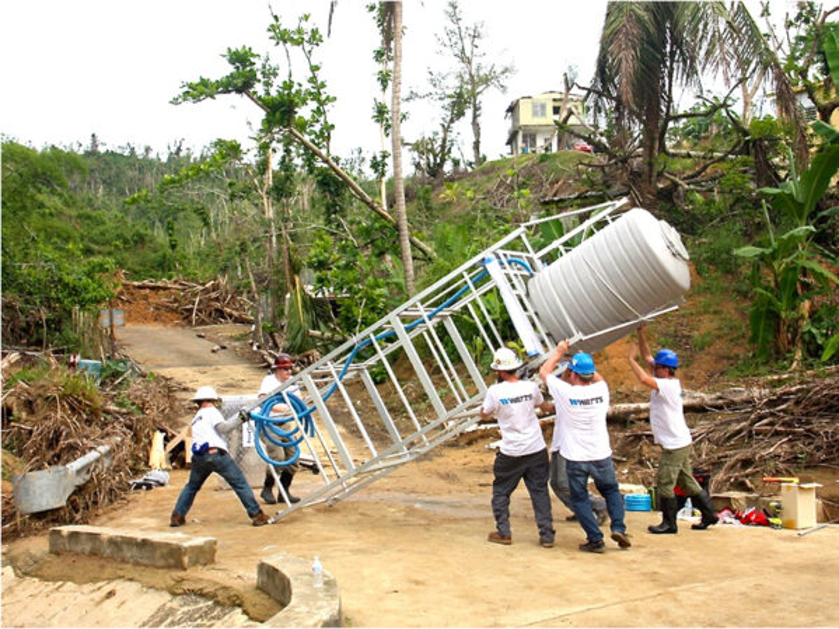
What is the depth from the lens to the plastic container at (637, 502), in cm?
795.7
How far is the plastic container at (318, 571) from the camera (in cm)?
471.1
